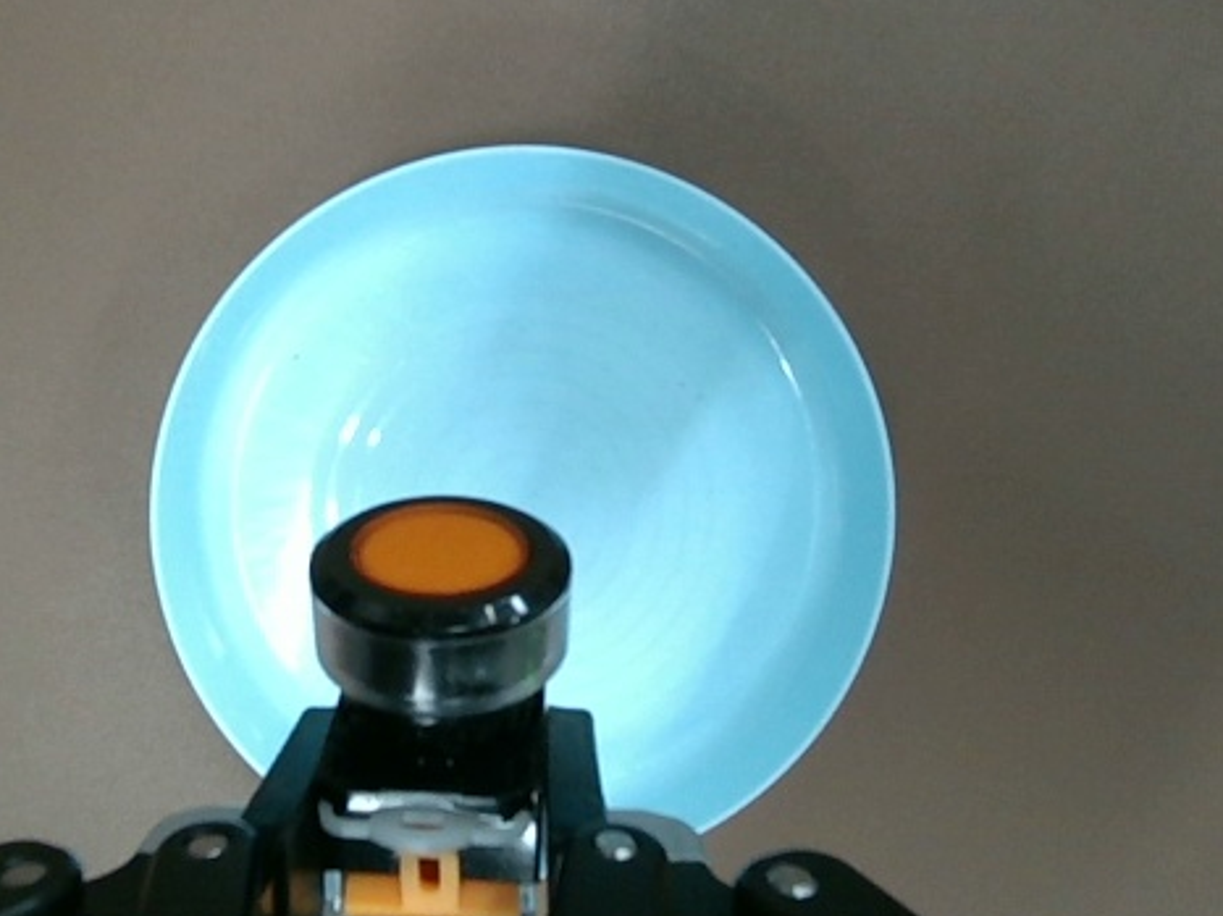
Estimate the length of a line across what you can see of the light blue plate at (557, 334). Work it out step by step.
True size ~ 18.2 cm
Opposite edges: (162, 424), (891, 523)
Size in the image = sqrt((891 - 162)**2 + (523 - 424)**2) = 736 px
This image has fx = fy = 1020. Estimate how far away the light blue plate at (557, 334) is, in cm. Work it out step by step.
Depth = focal length * true size / size in the image = 1020 * 18.2 / 736 = 25.2 cm
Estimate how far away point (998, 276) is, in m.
0.267
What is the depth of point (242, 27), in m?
0.256
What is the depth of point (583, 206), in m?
0.253
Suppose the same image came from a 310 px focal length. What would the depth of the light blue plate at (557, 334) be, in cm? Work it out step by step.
Depth = focal length * true size / size in the image = 310 * 18.2 / 736 = 7.7 cm
